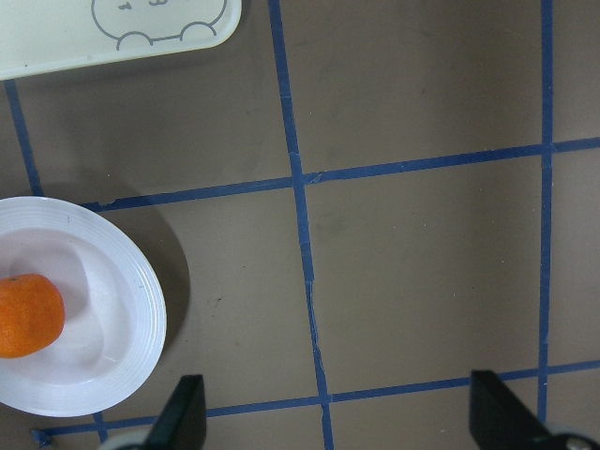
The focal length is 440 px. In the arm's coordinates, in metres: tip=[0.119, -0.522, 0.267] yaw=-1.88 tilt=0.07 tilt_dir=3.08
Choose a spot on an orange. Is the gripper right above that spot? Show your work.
Orange: pixel (32, 308)
Going straight down, the gripper lands at: (310, 235)
Gap right in the image ~ -0.244 m
Gap up in the image ~ -0.048 m
Image right, in the arm's axes = (cos(yaw), sin(yaw)) = (cos(-1.88), sin(-1.88)) = (-0.304, -0.953)
Image up, in the arm's axes = (-sin(yaw), cos(yaw)) = (0.953, -0.304)
Move = gap right * image right + gap up * image up = -0.244 * (-0.304, -0.953) + (-0.048) * (0.953, -0.304) = (0.028, 0.247) m
Target = tip + move = (0.119, -0.522) + (0.028, 0.247) = (0.147, -0.275) m
Length of the move = sqrt(0.028**2 + 0.247**2) = 0.249 m
Lined up (within 0.02 m)? 0.249 >= 0.02, so no
